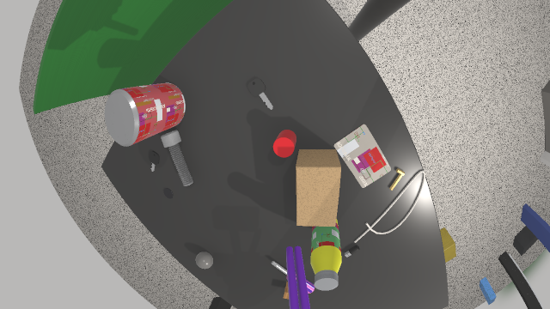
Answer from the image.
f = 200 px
The actual distance between the box at (317, 187) and the card at (363, 156) is close to 3.7 in.
The bottle at (326, 257) has a depth from the camera of 9.2 in.
The scene depth at the cylinder at (284, 143) is 9.7 in.
